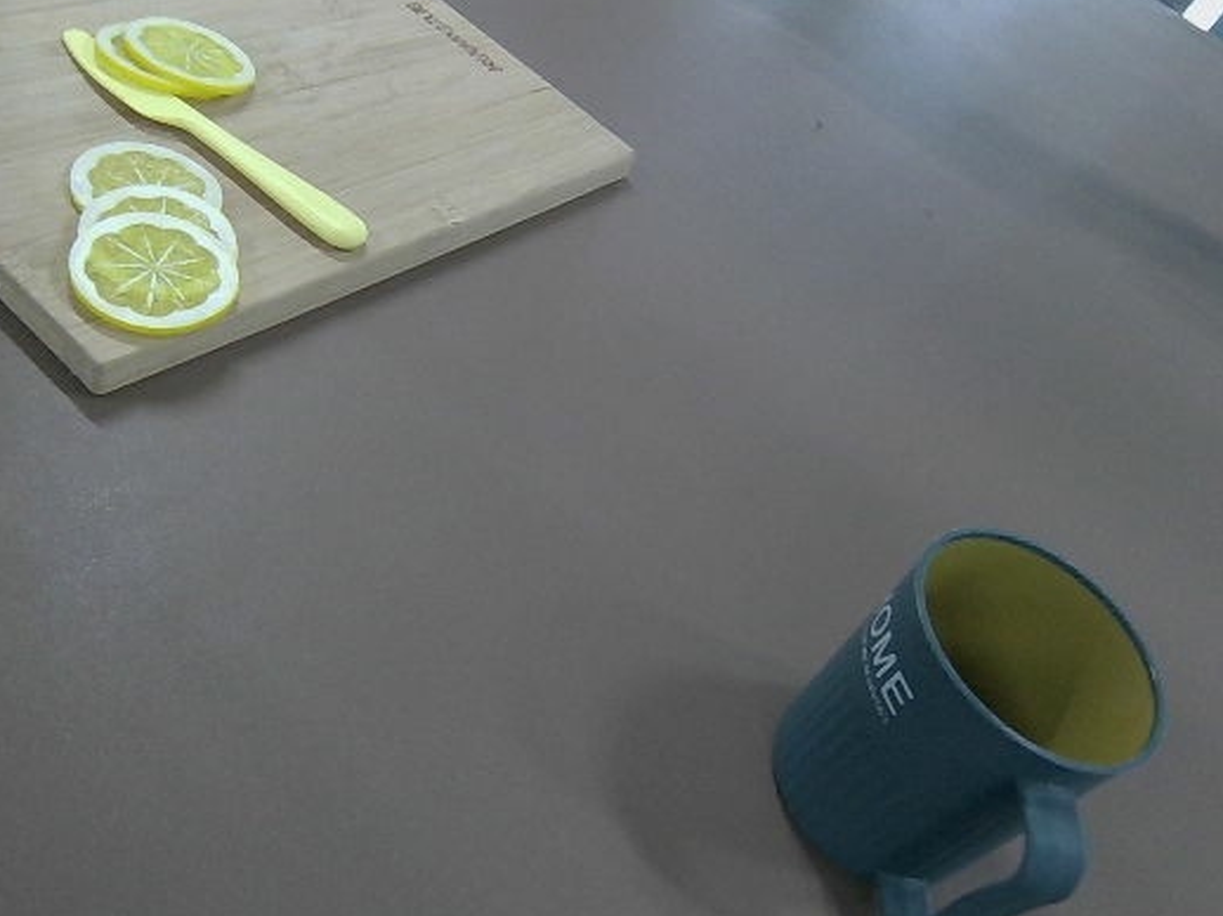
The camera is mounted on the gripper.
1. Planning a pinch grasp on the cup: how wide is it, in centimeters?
about 11.6 centimeters
